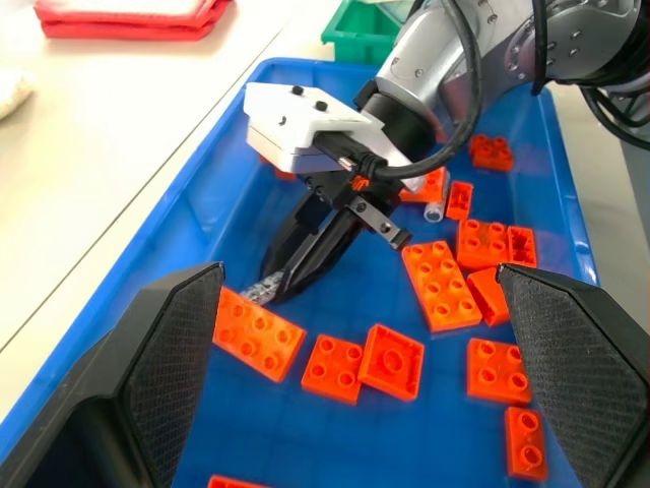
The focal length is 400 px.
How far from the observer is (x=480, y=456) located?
188 mm

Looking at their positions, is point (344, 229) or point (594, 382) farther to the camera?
point (344, 229)

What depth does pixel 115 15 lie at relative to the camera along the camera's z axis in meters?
0.464

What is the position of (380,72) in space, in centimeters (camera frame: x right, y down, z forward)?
(3.1, -9.4, 21.3)

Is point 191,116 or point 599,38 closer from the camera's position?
point 599,38

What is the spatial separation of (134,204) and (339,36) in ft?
0.699

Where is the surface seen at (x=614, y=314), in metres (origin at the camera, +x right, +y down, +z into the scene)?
(0.050, 0.011, 0.068)

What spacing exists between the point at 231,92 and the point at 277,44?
118 mm

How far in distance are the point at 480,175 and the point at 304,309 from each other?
178mm

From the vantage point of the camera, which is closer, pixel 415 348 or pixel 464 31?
pixel 464 31

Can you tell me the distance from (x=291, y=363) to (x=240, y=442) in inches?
1.82

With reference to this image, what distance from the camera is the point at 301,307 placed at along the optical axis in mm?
240

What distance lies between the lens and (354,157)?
17.6 centimetres

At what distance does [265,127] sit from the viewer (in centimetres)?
19.1

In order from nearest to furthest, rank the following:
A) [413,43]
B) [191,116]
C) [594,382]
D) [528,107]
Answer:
[594,382] < [413,43] < [528,107] < [191,116]

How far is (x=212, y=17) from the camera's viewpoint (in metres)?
0.497

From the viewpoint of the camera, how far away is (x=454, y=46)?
7.73 inches

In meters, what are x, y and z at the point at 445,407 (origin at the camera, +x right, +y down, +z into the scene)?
(0.062, 0.081, 0.202)

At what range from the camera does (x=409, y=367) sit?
8.08 inches

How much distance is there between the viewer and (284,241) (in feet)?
0.813

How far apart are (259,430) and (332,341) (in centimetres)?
5.7

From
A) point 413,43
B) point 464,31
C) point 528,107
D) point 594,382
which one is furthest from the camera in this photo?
point 528,107

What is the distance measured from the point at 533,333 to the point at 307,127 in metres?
0.127
